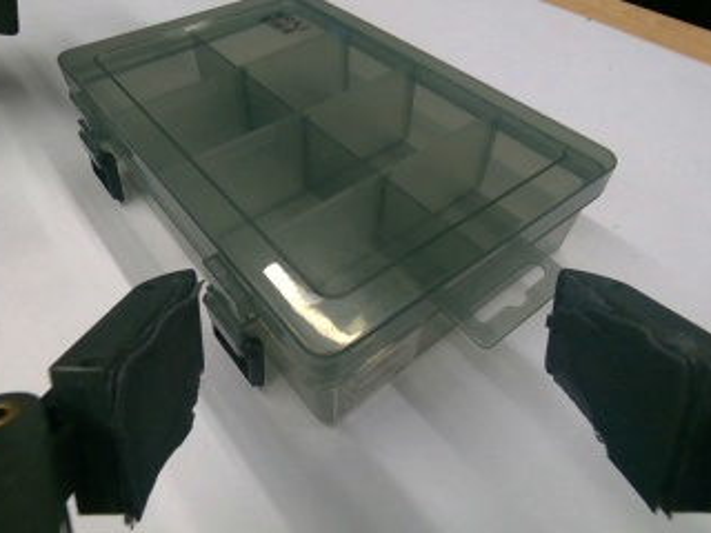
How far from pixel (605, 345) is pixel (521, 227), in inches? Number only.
3
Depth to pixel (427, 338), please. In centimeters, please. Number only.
16
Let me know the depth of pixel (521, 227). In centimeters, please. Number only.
15
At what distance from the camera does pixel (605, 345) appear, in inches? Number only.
3
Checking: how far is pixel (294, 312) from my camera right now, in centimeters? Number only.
13
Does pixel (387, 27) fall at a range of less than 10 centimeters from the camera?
no
